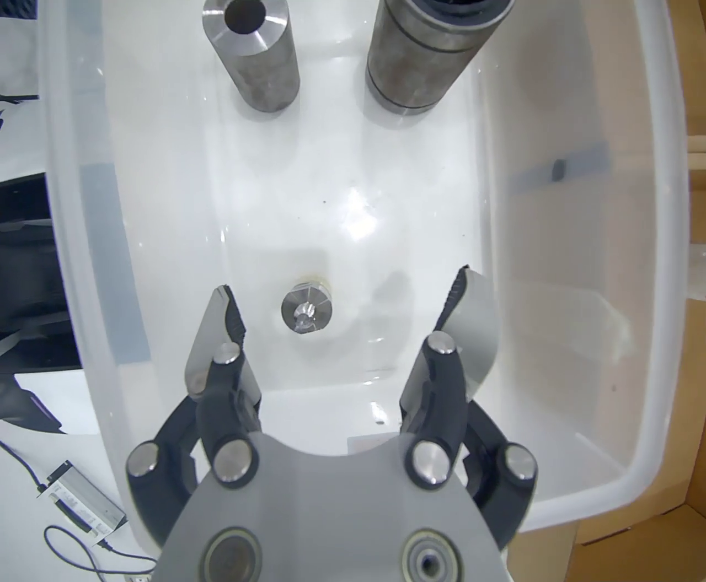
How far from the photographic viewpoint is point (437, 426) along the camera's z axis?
65 millimetres

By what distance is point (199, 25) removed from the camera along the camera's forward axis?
0.489 ft

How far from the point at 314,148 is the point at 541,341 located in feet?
0.564

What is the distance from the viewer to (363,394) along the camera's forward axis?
184 millimetres

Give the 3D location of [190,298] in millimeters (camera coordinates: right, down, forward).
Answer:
(-99, 13, 169)

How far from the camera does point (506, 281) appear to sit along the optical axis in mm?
165

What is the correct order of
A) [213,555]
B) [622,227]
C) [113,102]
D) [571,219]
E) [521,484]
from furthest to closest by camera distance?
[113,102] > [571,219] > [622,227] > [521,484] > [213,555]

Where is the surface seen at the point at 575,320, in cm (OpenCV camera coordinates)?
(10.7, 1.9, 11.5)

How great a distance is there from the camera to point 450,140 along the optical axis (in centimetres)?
16.3

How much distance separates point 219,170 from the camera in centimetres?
16.1

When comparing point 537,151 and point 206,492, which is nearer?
point 206,492

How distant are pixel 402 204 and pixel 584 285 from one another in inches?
4.08

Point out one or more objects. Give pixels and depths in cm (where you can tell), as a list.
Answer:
- bin wall (656,275)
- larger bearing sleeve (424,55): 10.5 cm
- bored cylinder (259,60): 11.3 cm

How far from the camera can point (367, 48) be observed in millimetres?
155

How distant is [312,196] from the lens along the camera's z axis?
16.5cm

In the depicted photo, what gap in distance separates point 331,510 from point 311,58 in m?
0.209

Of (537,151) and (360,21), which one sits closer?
(537,151)

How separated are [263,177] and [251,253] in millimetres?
47
